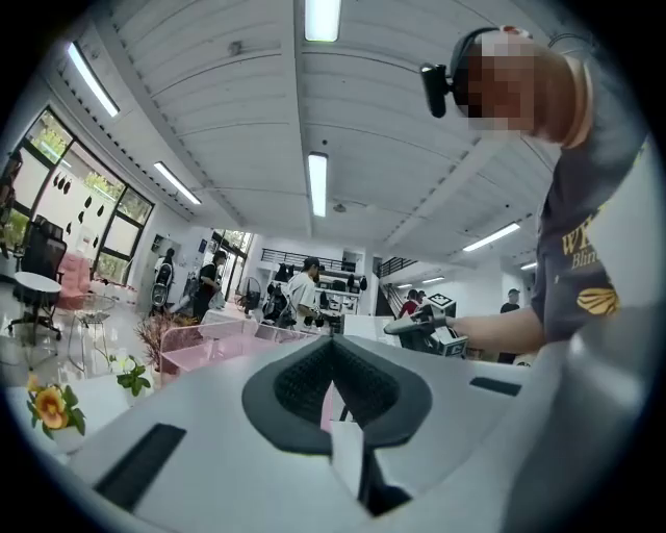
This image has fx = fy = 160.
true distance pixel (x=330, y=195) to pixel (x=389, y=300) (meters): 4.70
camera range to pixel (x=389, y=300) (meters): 5.74
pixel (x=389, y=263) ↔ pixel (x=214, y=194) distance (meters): 5.85
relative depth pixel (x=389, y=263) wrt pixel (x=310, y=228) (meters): 2.44
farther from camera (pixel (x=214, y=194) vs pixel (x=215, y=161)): pixel (x=214, y=194)
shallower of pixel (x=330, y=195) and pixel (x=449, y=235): pixel (x=330, y=195)
